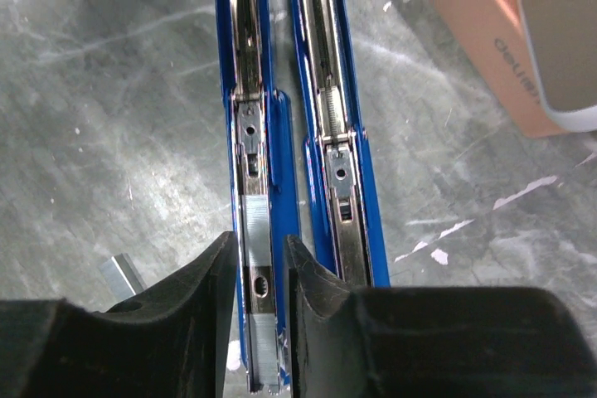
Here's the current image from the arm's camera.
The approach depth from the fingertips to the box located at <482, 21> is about 6.5 cm.
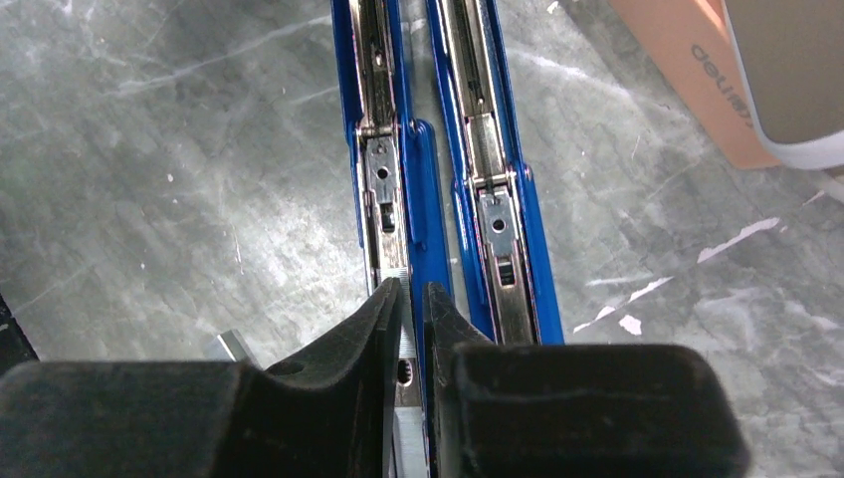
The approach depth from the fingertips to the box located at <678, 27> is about 5.3 cm.
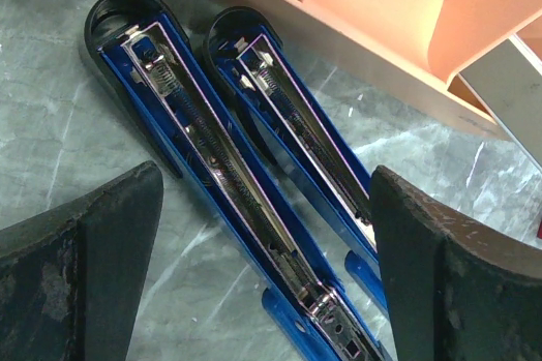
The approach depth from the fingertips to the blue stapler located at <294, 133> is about 2.1 cm.
